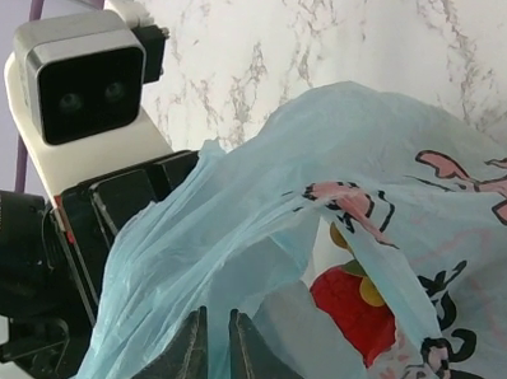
Is the bag near (449,227) to the gripper's left or to its right?
right

By how much should the gripper move forward to bring its tips level with the bag near (449,227) (centimetres)?
4.9 centimeters

